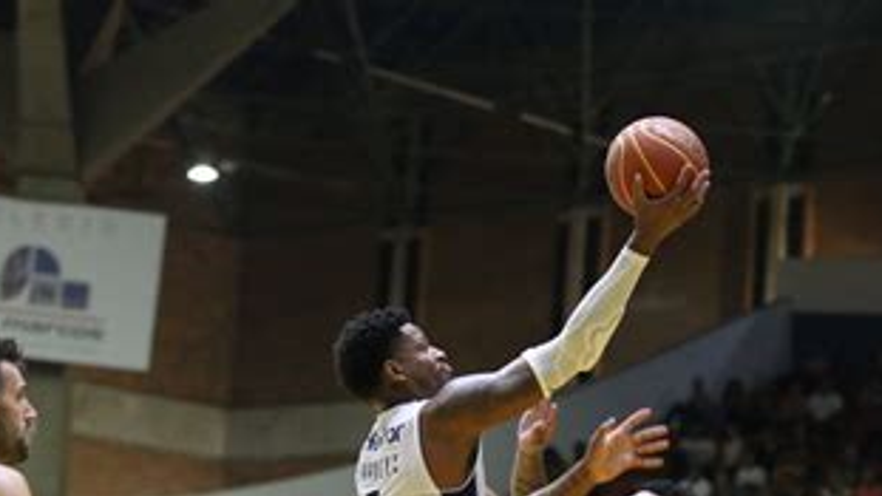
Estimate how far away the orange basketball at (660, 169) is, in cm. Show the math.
Endpoints: (608, 190), (698, 135)
Actual span: about 30.0 cm
Span in the image = sqrt((698 - 608)^2 + (190 - 135)^2) = 105 px
Focal length: about 2270 px
Depth = focal length * actual span / span in the image = 2270 * 30.0 / 105 = 648.6 cm
